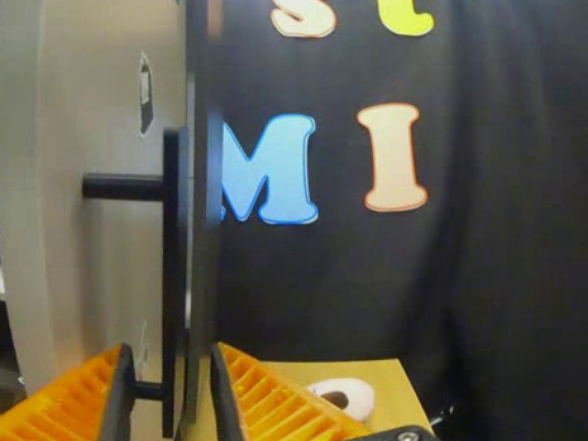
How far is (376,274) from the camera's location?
101.5 cm

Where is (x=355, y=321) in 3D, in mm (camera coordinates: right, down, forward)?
(172, 295, 1022)

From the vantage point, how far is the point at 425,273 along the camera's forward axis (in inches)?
40.44

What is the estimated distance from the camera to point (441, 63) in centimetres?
102.2

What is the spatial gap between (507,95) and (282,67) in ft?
2.015

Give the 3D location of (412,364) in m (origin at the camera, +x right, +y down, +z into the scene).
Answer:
(0.358, 0.455, 1.050)

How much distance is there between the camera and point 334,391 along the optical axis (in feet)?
2.033

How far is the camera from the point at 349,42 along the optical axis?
3.320 ft

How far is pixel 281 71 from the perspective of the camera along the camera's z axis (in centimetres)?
98.6

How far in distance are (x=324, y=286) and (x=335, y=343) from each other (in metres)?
0.183

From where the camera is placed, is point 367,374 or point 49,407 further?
point 367,374

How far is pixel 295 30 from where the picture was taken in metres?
0.999

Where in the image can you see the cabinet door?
(90, 81)

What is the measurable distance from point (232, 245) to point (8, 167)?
0.879 meters

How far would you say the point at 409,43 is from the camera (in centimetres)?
102.3

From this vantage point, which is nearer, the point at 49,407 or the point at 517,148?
the point at 49,407

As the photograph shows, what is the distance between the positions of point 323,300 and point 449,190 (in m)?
0.450
